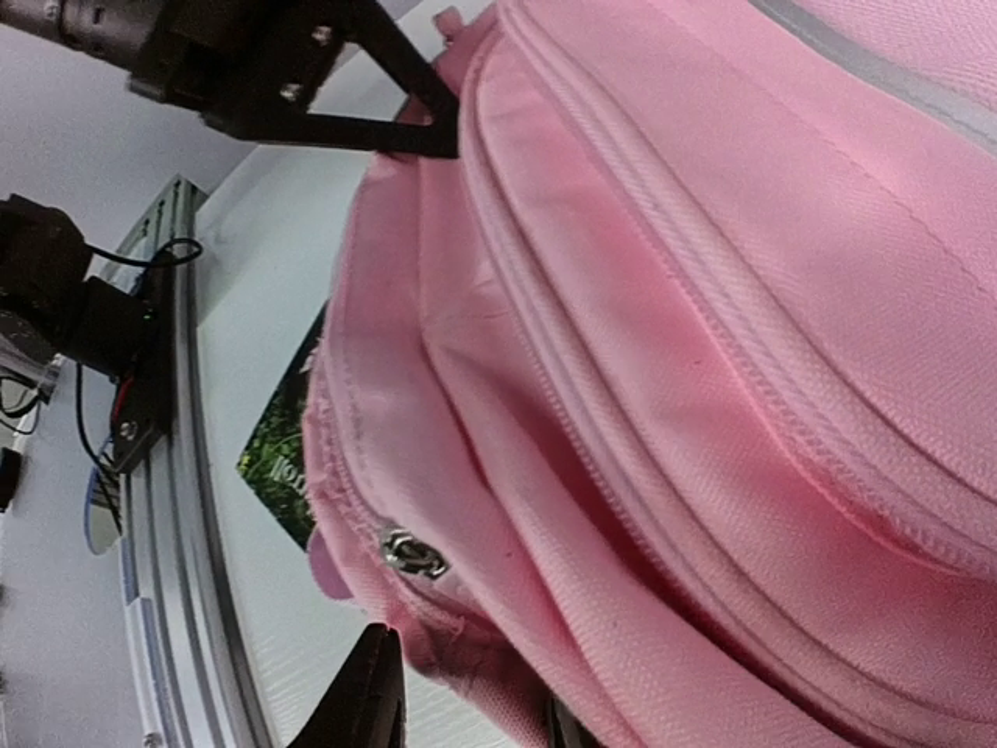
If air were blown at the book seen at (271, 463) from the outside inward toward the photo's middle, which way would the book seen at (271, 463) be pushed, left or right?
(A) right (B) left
(A) right
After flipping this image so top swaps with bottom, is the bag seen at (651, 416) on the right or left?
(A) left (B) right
(B) right
